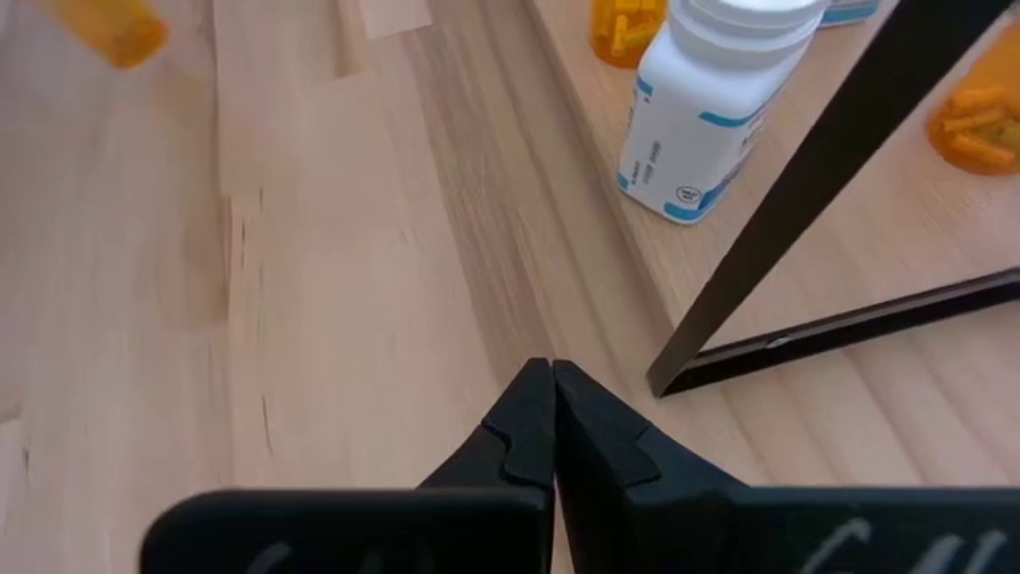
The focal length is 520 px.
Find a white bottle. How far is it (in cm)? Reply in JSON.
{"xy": [727, 47], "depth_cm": 13.1}
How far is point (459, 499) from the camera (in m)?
0.035
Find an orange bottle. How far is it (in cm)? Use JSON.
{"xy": [976, 121], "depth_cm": 19.2}
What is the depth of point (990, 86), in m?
0.187
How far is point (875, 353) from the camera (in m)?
0.214
